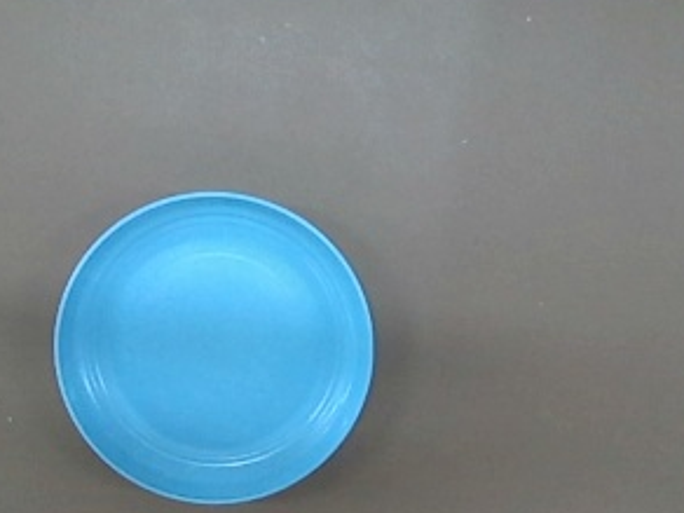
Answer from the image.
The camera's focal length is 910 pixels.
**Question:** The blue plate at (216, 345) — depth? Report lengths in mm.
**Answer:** 577

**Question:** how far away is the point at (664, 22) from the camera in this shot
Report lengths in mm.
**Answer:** 584

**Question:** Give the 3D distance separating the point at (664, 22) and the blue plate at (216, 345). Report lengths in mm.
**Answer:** 347

